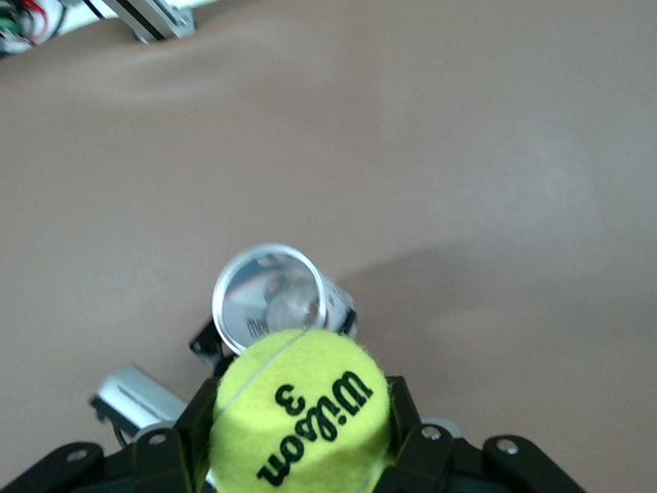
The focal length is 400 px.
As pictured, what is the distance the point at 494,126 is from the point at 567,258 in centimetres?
16.4

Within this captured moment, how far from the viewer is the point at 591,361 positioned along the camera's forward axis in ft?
1.362

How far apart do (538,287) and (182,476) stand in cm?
42.4

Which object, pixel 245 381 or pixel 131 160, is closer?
pixel 245 381

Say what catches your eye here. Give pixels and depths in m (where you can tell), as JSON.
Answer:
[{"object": "clear ball can", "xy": [271, 299]}, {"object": "yellow-green tennis ball", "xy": [302, 419], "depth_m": 0.133}]

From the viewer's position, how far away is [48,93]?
1.728 ft

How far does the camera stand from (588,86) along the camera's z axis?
42.7 centimetres

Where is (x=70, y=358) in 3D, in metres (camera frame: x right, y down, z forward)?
(-0.336, 0.143, 0.507)

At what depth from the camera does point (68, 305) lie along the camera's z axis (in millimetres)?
511

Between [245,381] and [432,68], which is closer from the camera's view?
[245,381]

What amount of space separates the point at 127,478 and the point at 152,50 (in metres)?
0.538

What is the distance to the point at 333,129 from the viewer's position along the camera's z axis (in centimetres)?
46.7

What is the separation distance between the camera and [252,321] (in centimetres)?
28.4

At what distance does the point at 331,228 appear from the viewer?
0.463m

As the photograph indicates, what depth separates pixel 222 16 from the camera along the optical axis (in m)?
0.494

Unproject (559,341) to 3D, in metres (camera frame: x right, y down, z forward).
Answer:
(0.245, 0.100, 0.421)

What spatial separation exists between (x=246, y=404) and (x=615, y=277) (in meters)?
0.432

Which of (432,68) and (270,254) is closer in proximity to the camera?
(270,254)
